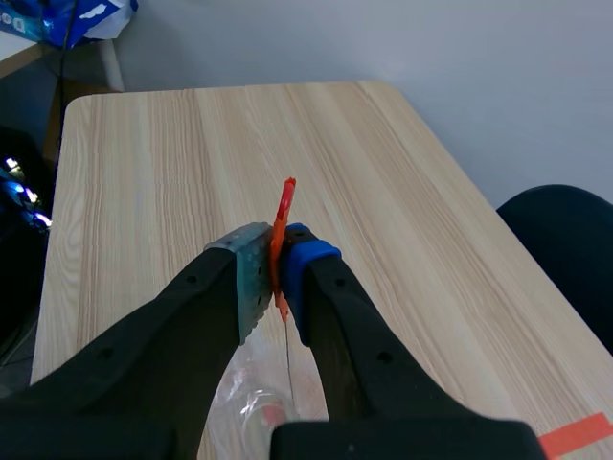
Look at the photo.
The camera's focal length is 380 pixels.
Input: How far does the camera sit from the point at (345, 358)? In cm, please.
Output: 6.9 cm
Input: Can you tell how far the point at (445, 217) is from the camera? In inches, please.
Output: 21.2 in
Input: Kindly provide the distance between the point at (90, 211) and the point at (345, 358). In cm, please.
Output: 50.3 cm
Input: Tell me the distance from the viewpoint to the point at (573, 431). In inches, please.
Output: 14.4 in
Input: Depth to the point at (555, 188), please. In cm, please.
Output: 52.0 cm
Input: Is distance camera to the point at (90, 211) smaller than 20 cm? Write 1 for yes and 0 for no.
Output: 0
